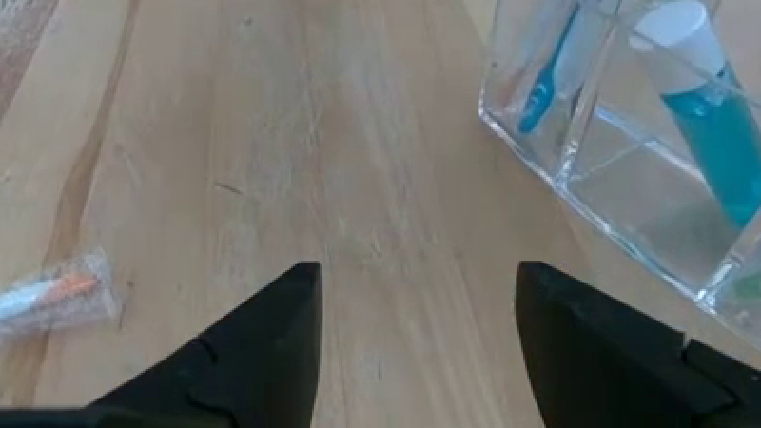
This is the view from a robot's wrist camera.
| forward reach from the gripper tips to the teal toothpaste tube at pixel (708, 120) | 9 cm. |
| the teal toothpaste tube at pixel (708, 120) side relative to gripper (left/right) | Right. |
